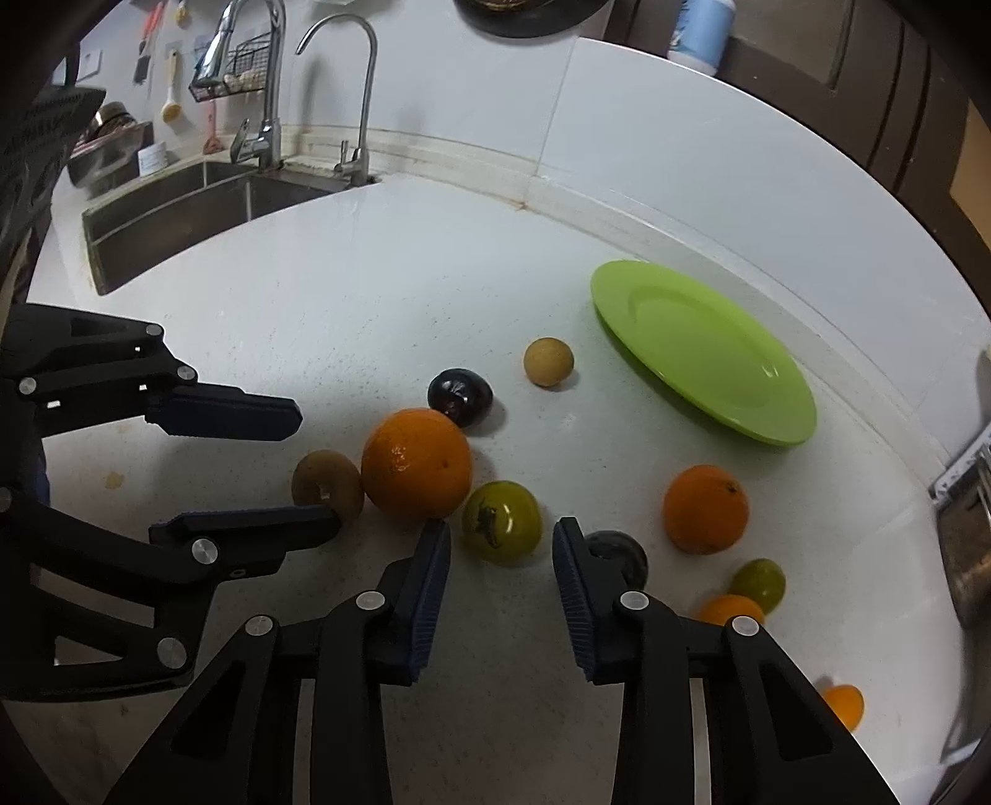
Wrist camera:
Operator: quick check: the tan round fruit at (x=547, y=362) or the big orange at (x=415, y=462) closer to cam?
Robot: the big orange
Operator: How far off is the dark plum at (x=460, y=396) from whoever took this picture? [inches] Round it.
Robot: 6 inches
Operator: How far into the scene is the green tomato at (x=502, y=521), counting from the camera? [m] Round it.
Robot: 0.12 metres
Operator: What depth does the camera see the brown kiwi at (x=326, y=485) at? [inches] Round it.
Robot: 4 inches
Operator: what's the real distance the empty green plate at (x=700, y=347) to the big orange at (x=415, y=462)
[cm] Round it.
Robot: 25 centimetres
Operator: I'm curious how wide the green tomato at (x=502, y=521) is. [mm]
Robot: 27 millimetres
